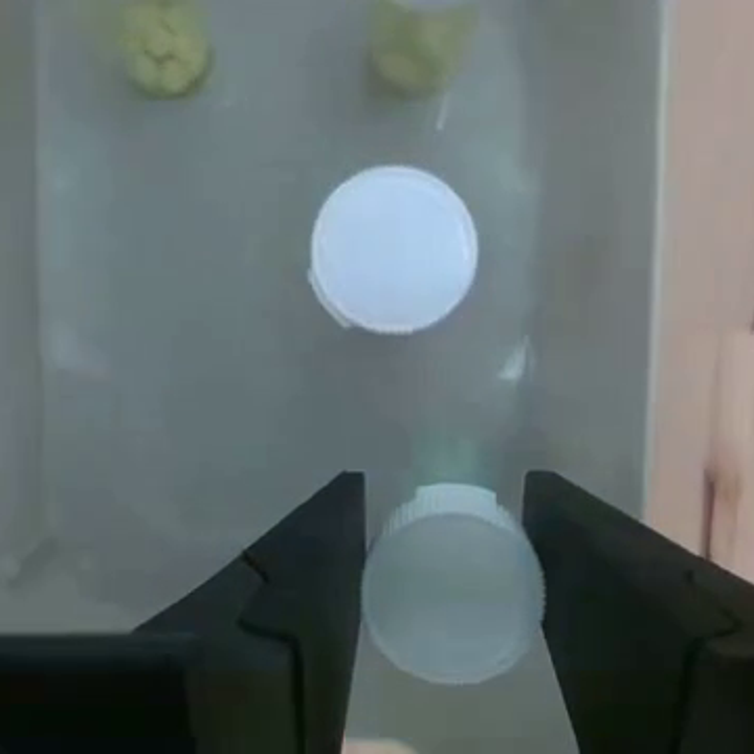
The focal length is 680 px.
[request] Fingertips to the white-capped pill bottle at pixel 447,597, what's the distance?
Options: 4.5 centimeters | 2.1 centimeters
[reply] 2.1 centimeters
